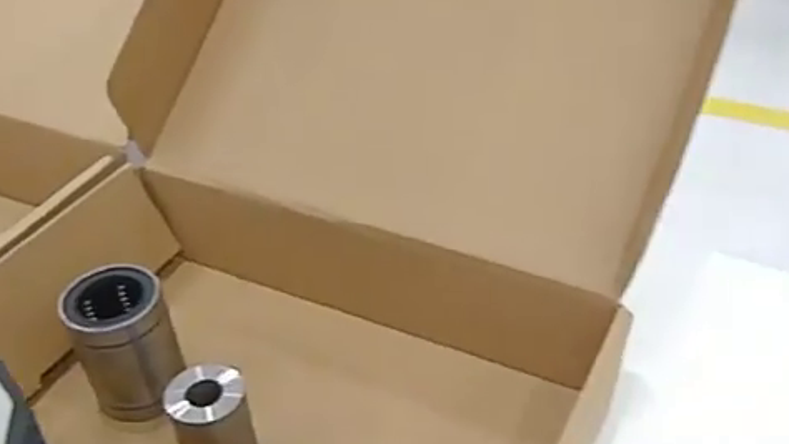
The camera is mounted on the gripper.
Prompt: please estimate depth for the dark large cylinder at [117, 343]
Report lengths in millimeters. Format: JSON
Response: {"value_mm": 392}

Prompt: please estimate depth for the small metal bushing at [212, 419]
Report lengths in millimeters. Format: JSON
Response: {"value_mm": 373}

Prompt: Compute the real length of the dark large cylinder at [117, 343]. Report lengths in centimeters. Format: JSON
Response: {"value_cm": 8}

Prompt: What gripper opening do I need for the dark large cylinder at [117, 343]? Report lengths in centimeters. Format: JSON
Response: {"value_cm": 5}

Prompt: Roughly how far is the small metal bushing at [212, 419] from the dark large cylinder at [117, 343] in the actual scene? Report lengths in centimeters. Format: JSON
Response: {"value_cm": 7}

